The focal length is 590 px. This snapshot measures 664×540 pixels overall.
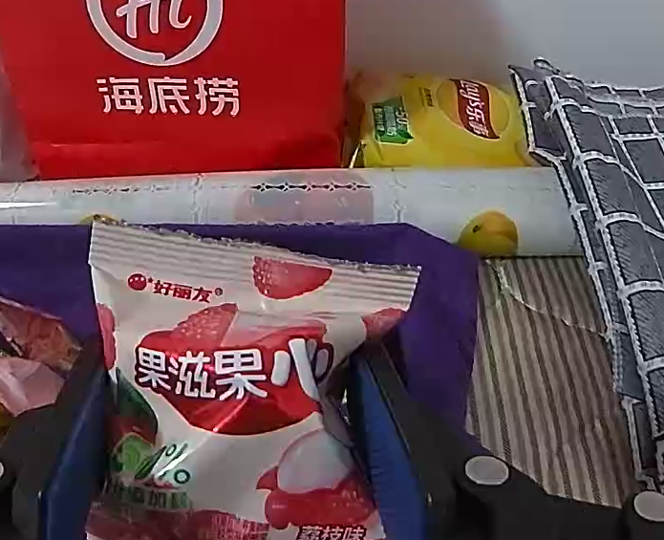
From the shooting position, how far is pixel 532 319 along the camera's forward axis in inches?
14.11

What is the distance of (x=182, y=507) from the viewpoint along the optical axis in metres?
0.10

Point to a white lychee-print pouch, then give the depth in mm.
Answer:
(243, 406), 98 mm

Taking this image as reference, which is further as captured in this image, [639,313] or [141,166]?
[141,166]

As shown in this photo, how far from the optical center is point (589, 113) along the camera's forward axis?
351mm

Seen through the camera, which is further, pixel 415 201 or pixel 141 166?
pixel 141 166

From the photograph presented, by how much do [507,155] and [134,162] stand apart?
0.891ft

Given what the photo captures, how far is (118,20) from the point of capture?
1.026 ft

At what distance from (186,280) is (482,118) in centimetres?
37.1

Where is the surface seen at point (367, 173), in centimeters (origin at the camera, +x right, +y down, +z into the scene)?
(2.3, -6.0, 36.8)

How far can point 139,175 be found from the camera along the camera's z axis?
36.3 cm

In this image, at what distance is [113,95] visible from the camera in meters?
0.35

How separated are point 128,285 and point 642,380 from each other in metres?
0.27

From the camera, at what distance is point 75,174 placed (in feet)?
1.30

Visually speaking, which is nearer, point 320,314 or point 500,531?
point 500,531

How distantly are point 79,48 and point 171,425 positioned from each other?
0.31 metres

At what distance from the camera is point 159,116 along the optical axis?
36.4 centimetres

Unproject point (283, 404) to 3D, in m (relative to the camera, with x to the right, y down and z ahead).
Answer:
(-0.008, 0.023, 0.099)
